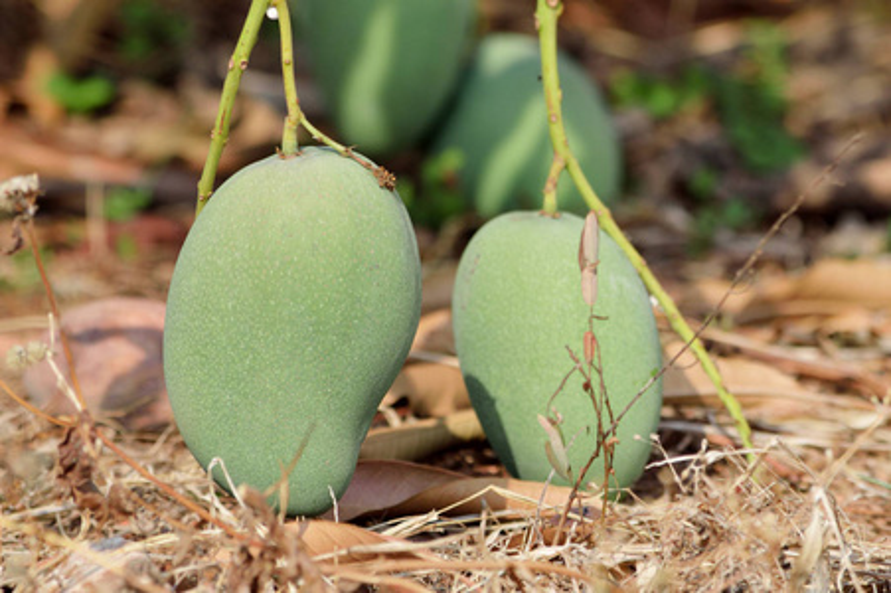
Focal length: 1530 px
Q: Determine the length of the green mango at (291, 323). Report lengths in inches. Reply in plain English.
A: It's about 4.3 inches long.
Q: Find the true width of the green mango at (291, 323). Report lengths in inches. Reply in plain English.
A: Probably around 3.1 inches.
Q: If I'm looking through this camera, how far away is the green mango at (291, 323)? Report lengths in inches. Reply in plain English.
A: Its depth is about 18.9 inches.
